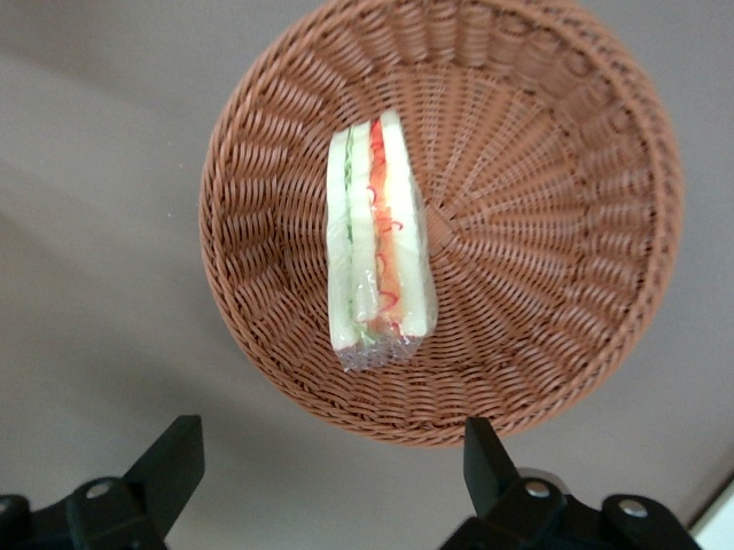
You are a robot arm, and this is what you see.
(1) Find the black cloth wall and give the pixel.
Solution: The camera can't see the black cloth wall from here.
(2) What's the range from the camera to the sandwich?
Solution: The image puts the sandwich at a depth of 23.0 cm.
(3) Compared to the basket @ (551, 172), how much farther from the lens is the spot at (177, 406)?
Solution: The distance from the camera to the spot at (177, 406) minus the distance to the basket @ (551, 172) comes out to 8.7 cm.
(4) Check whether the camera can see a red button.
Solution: No
